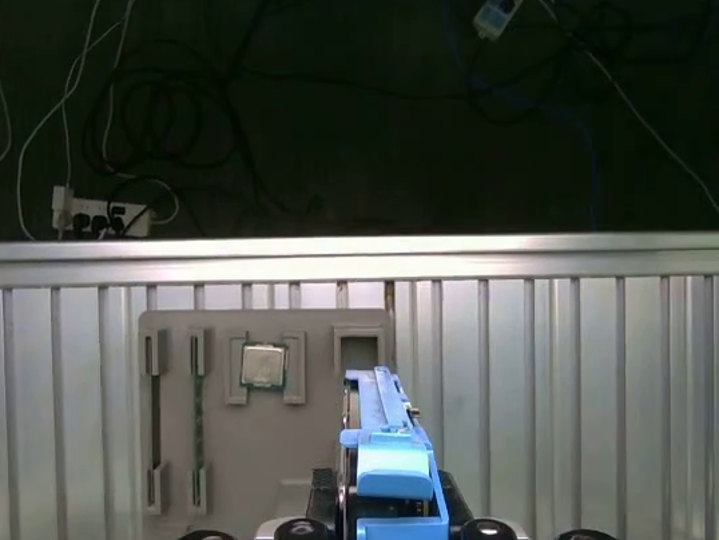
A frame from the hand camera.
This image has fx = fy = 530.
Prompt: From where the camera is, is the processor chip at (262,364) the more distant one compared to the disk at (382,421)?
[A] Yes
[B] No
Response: A

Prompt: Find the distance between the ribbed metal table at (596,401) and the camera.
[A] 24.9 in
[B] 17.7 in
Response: B

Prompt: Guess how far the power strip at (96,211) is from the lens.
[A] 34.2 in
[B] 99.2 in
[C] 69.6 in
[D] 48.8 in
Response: D

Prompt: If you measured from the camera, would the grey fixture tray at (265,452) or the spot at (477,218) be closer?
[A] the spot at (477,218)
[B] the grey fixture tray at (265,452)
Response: B

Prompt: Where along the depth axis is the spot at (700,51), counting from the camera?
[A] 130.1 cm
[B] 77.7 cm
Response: A

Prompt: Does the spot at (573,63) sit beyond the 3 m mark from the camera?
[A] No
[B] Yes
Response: A

